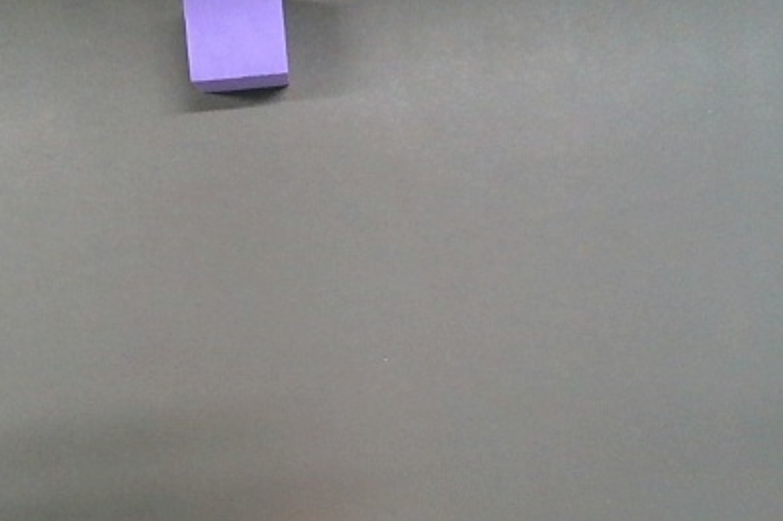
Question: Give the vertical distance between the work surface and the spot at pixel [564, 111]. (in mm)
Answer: 0

